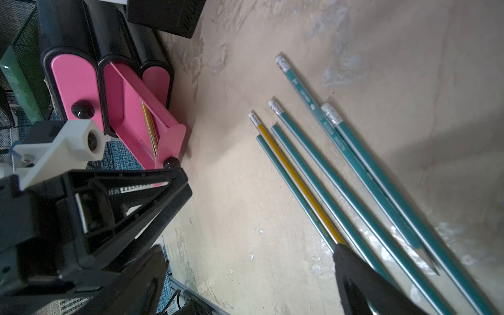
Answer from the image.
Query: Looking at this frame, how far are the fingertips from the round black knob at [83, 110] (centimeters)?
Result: 38.4
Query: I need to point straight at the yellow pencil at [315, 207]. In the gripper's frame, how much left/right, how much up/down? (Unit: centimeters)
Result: 5.9 to the right; 2.2 down
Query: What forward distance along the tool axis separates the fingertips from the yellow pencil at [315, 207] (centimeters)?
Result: 6.2
